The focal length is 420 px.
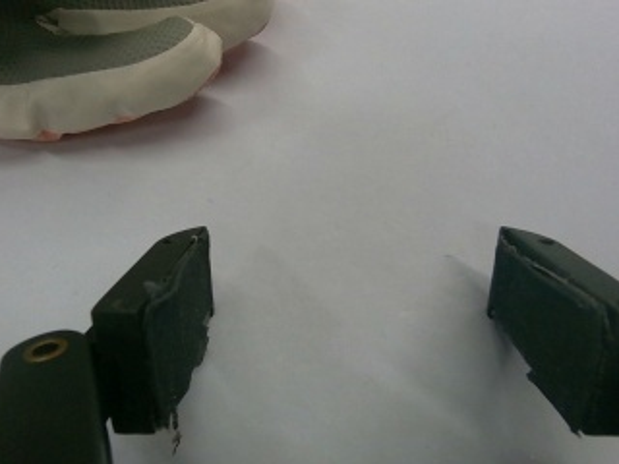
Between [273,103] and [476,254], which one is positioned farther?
[273,103]

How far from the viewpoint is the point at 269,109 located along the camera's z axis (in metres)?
0.143

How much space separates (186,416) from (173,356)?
3.8 cm

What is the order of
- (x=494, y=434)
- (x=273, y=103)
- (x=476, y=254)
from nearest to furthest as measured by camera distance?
(x=494, y=434) < (x=476, y=254) < (x=273, y=103)

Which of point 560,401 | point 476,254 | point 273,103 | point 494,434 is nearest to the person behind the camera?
point 560,401

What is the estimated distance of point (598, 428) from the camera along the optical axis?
65 millimetres

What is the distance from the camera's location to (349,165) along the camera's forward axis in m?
0.132

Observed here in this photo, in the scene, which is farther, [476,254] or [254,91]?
[254,91]

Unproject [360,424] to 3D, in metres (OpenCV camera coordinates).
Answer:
(0.012, 0.045, 0.097)

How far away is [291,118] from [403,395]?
9.2 cm

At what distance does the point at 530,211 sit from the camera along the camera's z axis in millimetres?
123

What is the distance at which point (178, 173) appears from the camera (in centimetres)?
13.0

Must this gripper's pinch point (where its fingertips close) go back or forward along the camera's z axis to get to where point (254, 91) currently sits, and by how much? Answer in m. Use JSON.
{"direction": "forward", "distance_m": 0.035}

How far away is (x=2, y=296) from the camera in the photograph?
11.3 cm

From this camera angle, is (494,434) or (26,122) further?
(26,122)

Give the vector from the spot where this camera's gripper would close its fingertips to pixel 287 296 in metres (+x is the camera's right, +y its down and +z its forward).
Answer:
(-0.017, 0.011, -0.001)

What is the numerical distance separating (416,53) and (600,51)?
2.78 inches

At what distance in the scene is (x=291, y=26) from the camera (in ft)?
0.536

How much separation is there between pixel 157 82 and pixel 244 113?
0.098 ft

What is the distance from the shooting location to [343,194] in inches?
4.99

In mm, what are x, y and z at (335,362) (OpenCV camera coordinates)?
(7, 32, 104)

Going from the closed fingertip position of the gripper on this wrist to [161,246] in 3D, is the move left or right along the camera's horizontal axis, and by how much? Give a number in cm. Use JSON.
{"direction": "left", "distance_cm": 4.0}

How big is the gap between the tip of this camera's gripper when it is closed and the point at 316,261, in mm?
10

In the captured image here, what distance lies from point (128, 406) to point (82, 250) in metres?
0.070

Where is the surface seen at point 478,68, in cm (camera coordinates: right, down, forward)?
(6.2, -6.0, 15.2)

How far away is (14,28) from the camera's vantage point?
124 mm
